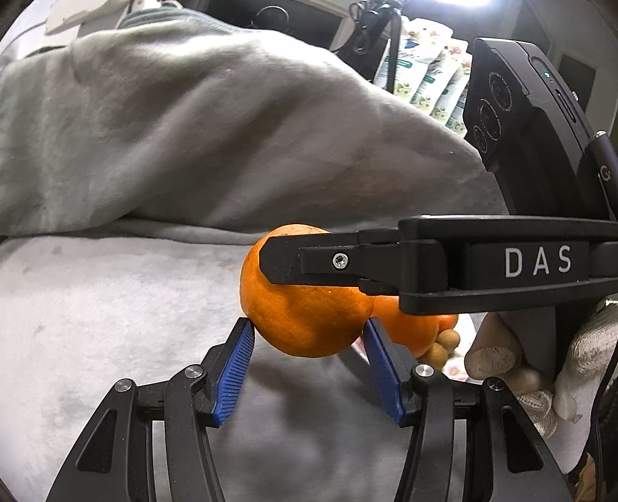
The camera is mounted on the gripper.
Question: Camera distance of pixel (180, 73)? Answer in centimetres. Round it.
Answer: 13 centimetres

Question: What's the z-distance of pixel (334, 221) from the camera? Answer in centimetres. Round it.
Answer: 31 centimetres

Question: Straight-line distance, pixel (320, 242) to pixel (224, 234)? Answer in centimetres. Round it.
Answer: 20 centimetres

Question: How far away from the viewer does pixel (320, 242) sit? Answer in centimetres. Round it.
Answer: 9 centimetres

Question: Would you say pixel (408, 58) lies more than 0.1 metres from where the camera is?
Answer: yep

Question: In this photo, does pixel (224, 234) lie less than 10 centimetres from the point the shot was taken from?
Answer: nope

